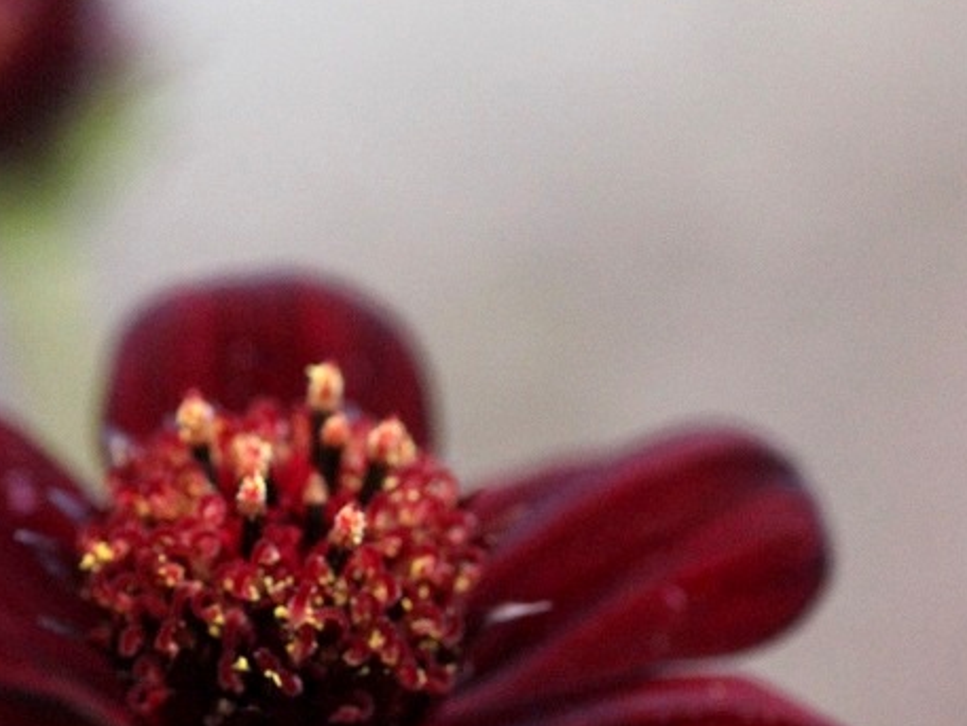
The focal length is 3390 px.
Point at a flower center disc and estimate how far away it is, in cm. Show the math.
Position in the image: (280, 574)
Edge pixels: (81, 574), (477, 574)
Size in the image = 477 − 81 = 396 px
Real size ≈ 1.3 cm
Depth = focal length × real size ÷ size in the image = 3390 × 1.3 ÷ 396 = 11.1 cm
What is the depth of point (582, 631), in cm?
11.6
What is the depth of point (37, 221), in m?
0.163
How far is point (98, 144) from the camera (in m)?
0.162
